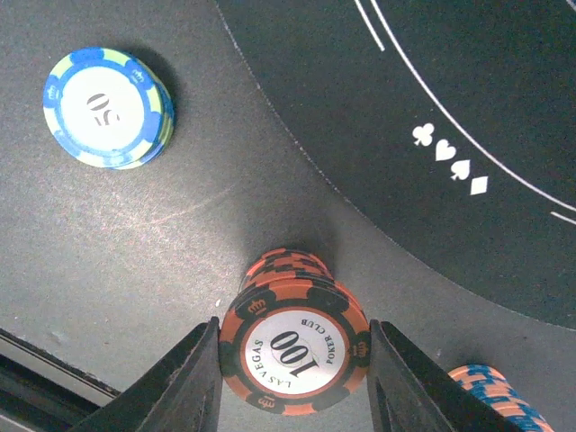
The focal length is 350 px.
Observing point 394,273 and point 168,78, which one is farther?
point 394,273

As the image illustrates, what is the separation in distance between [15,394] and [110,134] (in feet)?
0.449

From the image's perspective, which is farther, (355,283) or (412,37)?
(355,283)

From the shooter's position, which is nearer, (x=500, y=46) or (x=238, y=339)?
(x=238, y=339)

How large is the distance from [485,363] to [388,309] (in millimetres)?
59

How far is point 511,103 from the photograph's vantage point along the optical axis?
0.136 meters

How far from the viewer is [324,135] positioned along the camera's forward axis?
13.7cm

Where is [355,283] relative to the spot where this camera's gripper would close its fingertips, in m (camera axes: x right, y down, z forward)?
(0.028, -0.004, 0.060)

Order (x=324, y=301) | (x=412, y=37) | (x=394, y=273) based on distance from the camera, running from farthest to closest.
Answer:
(x=394, y=273) > (x=412, y=37) > (x=324, y=301)

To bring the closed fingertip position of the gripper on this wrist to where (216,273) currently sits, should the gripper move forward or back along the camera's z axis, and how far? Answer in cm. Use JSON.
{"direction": "forward", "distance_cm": 5.6}

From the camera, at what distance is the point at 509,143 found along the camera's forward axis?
0.460 ft

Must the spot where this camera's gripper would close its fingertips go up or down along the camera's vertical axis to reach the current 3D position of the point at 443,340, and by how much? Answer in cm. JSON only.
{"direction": "down", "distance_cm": 2.5}

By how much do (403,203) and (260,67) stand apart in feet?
0.256

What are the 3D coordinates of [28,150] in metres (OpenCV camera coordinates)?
(-0.100, -0.026, 0.136)

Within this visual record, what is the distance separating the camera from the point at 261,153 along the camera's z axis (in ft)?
0.458

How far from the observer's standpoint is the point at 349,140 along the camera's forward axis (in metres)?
0.138

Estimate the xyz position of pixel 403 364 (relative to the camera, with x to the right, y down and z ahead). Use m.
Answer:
(0.022, 0.028, 0.066)

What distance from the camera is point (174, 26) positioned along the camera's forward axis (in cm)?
12.7

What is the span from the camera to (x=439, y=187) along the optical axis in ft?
0.471

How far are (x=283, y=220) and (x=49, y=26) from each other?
0.112 m

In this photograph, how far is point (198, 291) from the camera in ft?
0.501

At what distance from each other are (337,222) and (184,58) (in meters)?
0.087

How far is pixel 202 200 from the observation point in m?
0.143

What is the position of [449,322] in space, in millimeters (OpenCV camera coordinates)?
(77, 49, 162)

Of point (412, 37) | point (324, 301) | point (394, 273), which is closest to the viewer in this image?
point (324, 301)

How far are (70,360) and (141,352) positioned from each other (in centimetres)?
3.2

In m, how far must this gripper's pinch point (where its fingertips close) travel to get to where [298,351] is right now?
0.007
